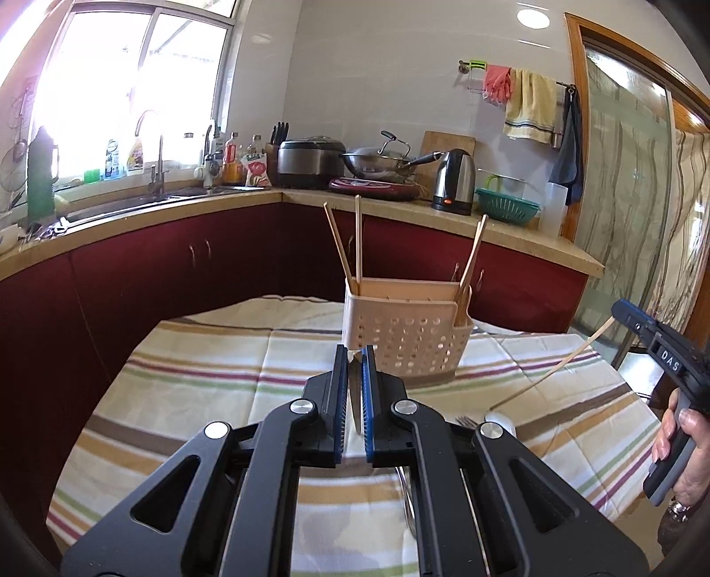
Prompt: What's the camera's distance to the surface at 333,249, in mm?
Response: 955

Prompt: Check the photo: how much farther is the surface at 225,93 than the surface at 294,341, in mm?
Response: 672

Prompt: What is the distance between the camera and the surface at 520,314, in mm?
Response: 727

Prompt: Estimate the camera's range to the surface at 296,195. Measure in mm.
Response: 954

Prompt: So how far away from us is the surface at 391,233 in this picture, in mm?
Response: 831

